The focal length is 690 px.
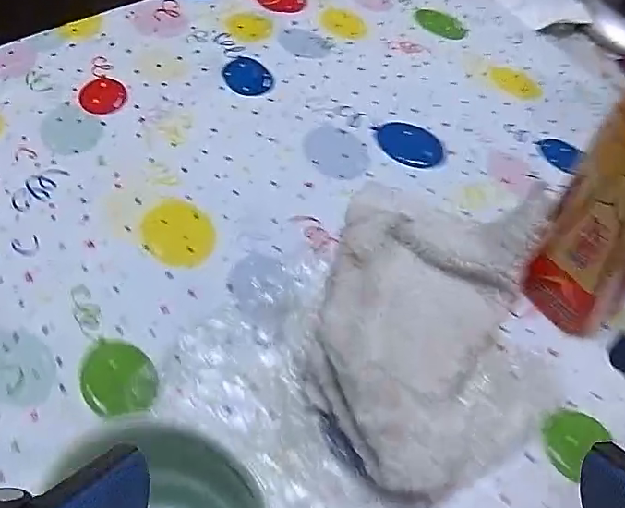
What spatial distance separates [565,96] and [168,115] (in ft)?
1.065

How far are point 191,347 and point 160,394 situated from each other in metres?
0.031

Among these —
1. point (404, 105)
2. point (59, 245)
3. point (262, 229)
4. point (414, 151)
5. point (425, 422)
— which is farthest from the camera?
point (404, 105)

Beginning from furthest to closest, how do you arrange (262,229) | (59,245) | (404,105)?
(404,105) > (262,229) > (59,245)

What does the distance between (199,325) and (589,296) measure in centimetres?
21.2

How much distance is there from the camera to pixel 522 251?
37.0cm

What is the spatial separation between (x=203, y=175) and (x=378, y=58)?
0.632ft

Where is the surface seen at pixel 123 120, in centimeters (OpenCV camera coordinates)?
(-12.8, -9.0, 45.1)

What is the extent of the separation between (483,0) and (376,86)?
204mm

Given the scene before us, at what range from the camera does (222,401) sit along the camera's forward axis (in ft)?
1.089

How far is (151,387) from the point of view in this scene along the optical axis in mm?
331

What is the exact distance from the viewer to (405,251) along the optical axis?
0.401 meters

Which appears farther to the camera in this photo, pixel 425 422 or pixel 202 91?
pixel 202 91

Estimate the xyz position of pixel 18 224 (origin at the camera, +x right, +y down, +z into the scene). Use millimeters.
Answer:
(-174, -18, 384)

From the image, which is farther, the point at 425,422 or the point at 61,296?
the point at 61,296

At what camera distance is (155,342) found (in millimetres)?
348

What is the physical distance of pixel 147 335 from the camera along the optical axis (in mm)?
350

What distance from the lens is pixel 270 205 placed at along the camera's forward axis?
420 mm

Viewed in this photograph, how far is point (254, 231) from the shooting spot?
405mm

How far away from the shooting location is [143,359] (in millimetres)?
341

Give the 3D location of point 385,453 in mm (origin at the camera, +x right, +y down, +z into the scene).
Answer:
(32, 88, 295)

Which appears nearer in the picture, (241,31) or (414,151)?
(414,151)

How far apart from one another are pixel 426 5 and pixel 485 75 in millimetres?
109
